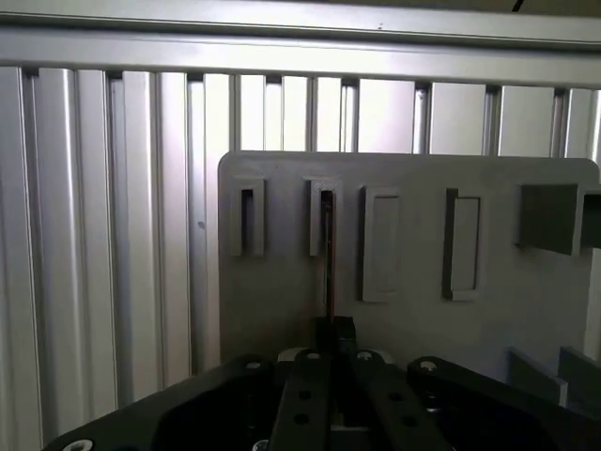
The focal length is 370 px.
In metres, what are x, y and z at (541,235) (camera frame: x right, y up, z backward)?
(0.119, -0.003, -0.181)

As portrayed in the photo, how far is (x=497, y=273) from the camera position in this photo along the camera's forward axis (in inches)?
7.86

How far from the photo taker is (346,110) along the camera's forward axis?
19.4 centimetres

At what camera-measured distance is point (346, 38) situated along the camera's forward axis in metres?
0.194

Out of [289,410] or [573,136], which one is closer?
[289,410]

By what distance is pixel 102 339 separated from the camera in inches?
7.70

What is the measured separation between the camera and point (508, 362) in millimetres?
206

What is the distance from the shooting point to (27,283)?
0.623 ft

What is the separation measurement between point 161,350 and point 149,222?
69 mm

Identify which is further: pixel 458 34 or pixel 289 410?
pixel 458 34

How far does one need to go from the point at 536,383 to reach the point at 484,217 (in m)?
0.087

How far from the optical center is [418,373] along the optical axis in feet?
0.368

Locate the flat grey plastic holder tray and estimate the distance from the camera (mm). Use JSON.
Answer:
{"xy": [272, 301], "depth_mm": 191}

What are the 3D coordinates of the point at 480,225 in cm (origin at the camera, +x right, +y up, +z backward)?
(9.1, 0.2, -18.8)

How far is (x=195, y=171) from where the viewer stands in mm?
191

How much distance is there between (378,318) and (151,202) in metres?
0.133

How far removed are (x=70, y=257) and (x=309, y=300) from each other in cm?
12.5
